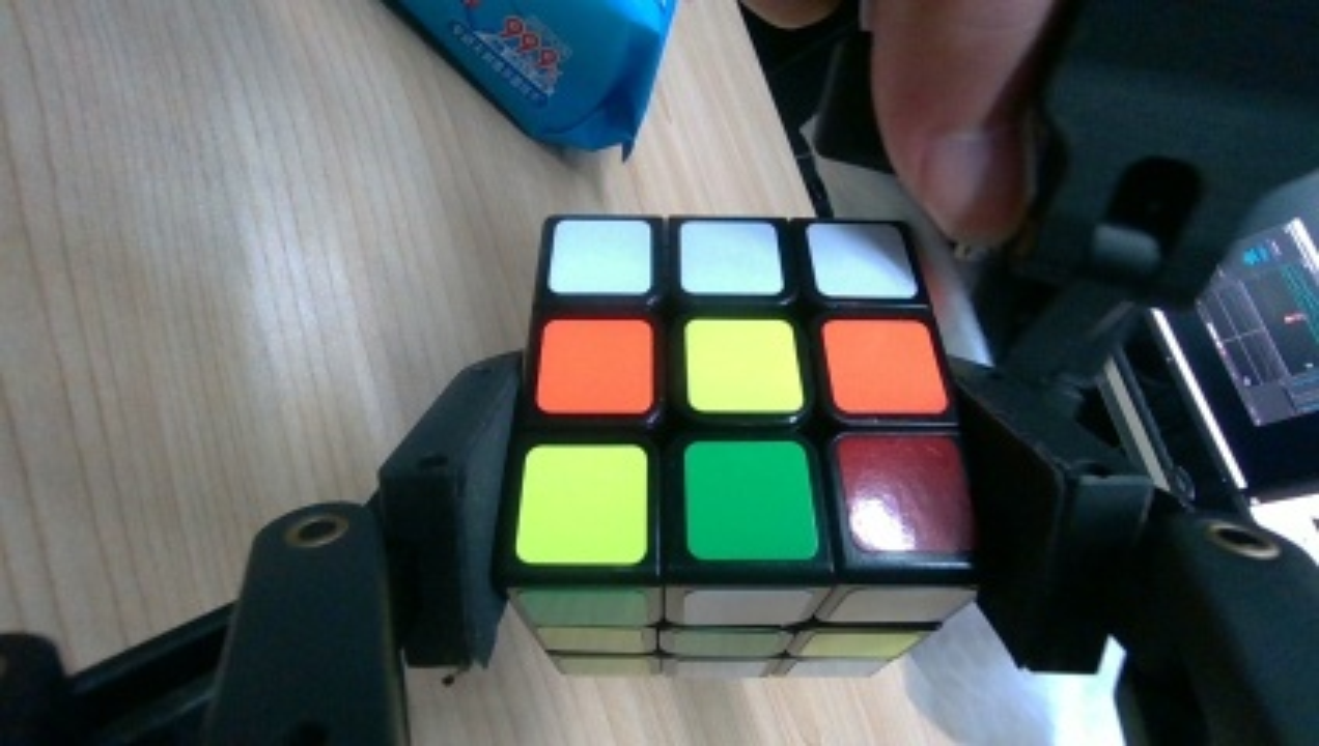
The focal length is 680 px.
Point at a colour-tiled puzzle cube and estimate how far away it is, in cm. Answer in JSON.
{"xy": [738, 526], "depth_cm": 7.0}
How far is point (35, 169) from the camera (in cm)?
12.0
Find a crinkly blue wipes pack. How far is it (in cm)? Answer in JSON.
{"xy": [555, 57], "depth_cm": 22.1}
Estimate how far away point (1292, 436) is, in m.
1.147
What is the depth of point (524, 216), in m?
0.228
